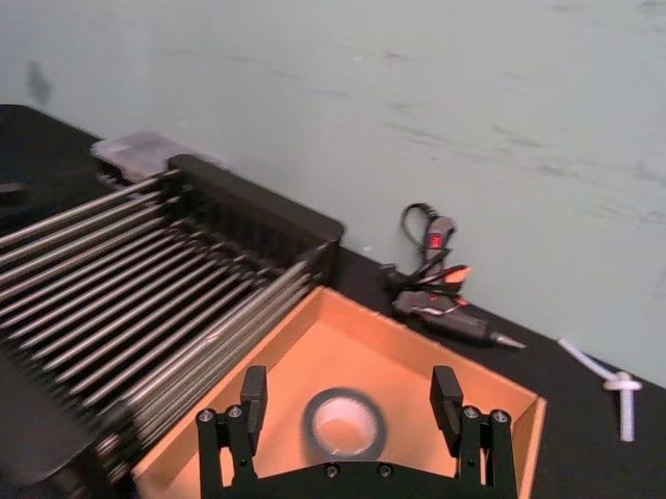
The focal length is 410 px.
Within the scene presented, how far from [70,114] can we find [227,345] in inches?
24.57

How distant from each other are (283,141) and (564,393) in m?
0.380

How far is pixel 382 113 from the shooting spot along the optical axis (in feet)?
1.278

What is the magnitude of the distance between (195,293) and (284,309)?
0.107m

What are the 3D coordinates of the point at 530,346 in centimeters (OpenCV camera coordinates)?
(19.0, 8.9, 39.8)

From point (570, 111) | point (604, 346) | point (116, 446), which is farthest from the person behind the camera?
point (604, 346)

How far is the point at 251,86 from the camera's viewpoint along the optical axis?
458 mm

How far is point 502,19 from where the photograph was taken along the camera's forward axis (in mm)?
303

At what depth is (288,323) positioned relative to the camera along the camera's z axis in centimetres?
33.3

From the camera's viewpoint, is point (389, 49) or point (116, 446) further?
point (389, 49)

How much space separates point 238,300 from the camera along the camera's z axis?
39.6cm

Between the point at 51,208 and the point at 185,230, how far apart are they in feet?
0.579

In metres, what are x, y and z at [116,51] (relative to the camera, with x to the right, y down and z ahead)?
(-0.299, -0.279, 0.553)

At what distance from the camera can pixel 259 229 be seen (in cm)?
39.7

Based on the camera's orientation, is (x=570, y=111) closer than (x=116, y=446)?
No

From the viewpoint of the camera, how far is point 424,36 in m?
0.338

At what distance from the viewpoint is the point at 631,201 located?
31.4cm

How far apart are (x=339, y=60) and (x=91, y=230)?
29.1 cm

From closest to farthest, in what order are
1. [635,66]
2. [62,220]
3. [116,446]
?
1. [116,446]
2. [635,66]
3. [62,220]

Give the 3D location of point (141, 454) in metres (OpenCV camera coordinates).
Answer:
(-0.116, 0.119, 0.243)

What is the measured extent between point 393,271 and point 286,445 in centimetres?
20.3

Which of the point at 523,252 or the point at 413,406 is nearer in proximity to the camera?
the point at 413,406

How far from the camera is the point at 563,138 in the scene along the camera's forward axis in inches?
12.52
